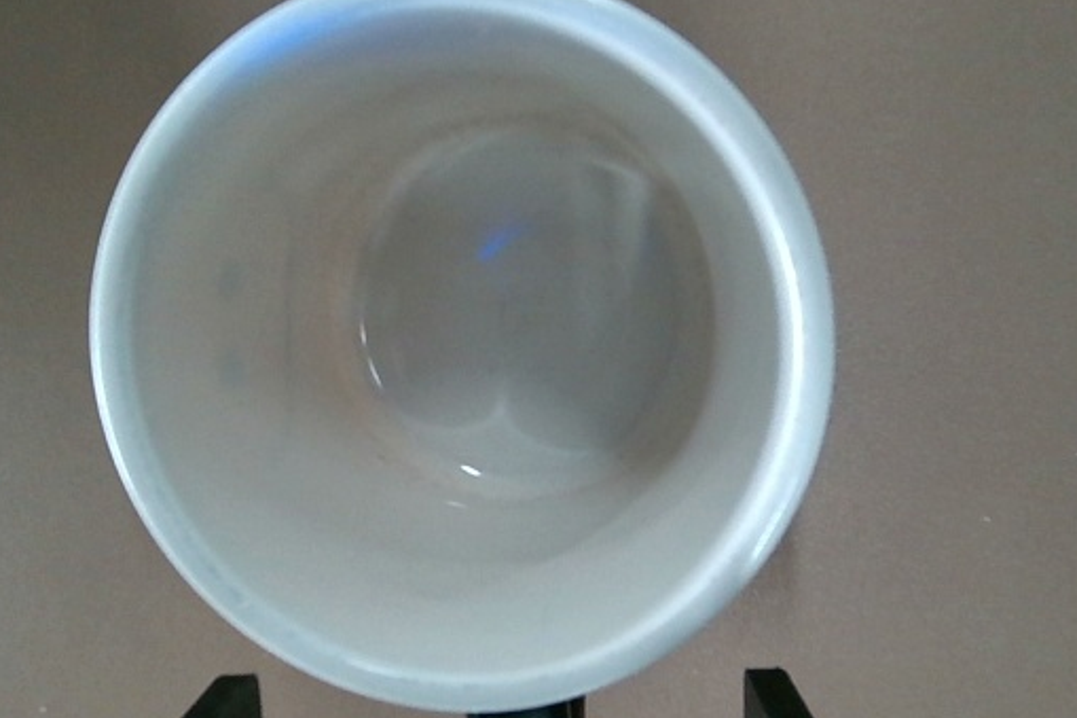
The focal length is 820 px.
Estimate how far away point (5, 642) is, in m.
0.206
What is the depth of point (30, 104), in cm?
18.6
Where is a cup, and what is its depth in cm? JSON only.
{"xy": [462, 306], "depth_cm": 18.8}
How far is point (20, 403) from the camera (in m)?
0.196
